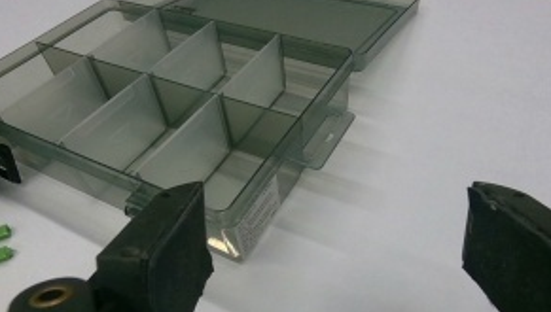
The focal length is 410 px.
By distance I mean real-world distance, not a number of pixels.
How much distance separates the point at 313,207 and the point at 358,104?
0.087 m

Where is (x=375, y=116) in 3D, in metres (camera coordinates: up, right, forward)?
(0.024, 0.063, 0.254)

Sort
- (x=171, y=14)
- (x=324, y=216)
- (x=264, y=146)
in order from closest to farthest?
(x=324, y=216)
(x=264, y=146)
(x=171, y=14)

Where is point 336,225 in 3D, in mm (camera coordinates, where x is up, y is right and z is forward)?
(-35, 30, 200)

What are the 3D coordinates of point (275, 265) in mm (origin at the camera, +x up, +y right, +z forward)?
(-51, 0, 188)

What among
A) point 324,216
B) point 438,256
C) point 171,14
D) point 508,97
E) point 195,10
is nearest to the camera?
point 438,256

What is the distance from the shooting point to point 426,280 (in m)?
0.174

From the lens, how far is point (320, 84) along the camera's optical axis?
26.1cm

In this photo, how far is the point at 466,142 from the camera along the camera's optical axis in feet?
0.755

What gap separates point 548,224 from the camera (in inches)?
2.86

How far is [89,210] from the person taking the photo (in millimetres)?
224

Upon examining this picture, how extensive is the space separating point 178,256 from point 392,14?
1.014 ft

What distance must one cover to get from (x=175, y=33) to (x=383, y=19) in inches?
6.35

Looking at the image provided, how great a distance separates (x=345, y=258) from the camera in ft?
0.613

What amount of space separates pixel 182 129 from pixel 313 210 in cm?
7.5

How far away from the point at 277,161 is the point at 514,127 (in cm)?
14.9

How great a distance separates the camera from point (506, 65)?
278 millimetres

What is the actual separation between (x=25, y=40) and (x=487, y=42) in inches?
14.72

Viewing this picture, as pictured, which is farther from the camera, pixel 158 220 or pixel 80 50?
pixel 80 50

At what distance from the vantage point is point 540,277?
69 mm

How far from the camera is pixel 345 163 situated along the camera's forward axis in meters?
0.229

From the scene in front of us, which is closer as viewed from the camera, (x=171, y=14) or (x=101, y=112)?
(x=101, y=112)
